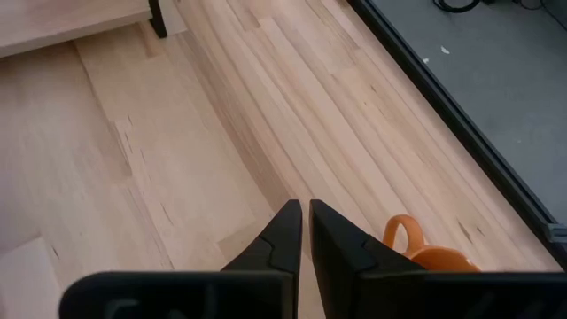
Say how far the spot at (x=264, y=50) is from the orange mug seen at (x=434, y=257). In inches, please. roughly 12.4 in
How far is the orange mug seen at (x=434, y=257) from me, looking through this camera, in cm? roughly 23.7 cm
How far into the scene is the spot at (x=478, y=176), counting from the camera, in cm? roughly 37.4 cm
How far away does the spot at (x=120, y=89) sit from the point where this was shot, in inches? roughly 13.2 in
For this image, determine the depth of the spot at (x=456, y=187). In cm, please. roughly 36.2 cm
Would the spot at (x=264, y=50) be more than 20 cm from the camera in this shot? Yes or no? yes
